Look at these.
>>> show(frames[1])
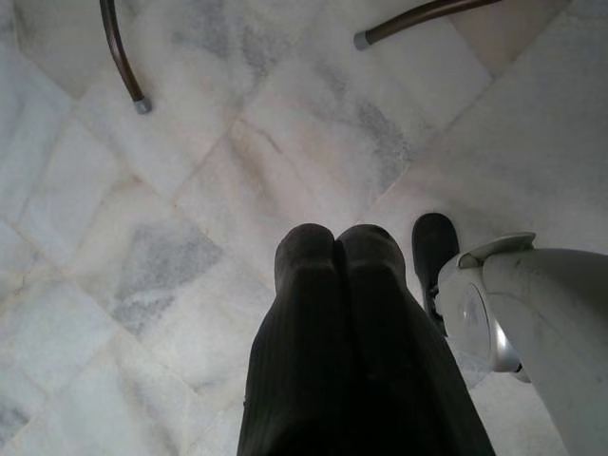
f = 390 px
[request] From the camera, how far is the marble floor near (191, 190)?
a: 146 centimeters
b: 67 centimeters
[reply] b
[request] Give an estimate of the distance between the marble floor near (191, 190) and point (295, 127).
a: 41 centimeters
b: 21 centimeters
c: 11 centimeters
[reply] b
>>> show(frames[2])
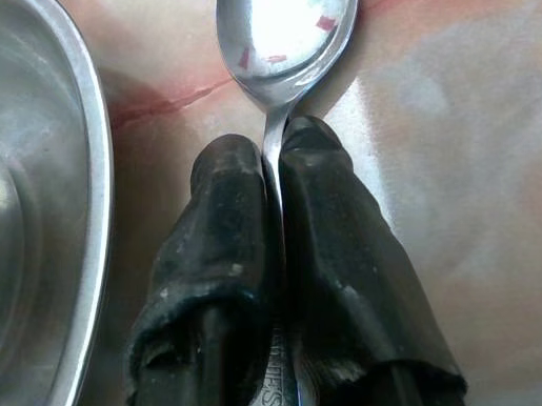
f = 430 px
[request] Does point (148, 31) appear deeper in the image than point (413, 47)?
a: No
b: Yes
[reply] b
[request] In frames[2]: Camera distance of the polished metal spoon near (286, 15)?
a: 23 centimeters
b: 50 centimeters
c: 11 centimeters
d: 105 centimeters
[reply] c
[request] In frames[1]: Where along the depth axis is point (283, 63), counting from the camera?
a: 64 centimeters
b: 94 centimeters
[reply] a
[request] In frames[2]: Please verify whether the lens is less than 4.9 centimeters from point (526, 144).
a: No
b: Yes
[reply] a
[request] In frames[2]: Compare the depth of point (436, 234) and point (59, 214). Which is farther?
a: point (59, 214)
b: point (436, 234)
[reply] a
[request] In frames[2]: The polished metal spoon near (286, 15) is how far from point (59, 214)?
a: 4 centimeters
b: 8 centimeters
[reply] b
